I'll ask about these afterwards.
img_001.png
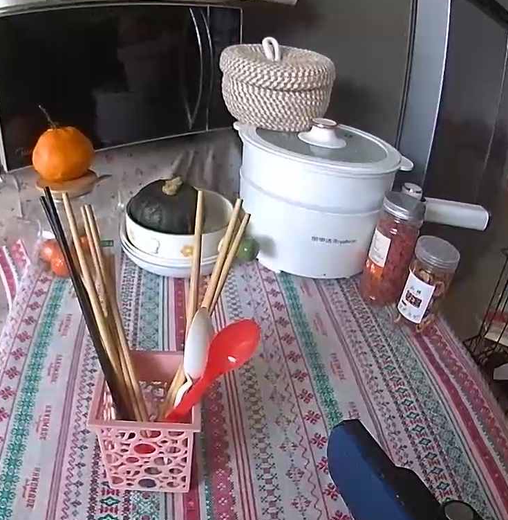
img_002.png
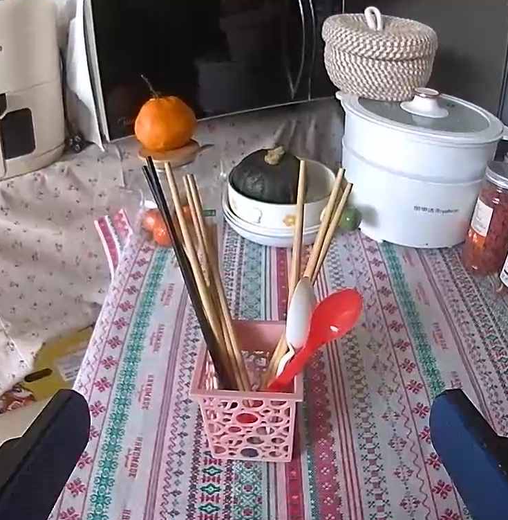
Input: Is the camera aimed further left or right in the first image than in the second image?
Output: right
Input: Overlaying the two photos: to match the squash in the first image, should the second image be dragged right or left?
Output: left
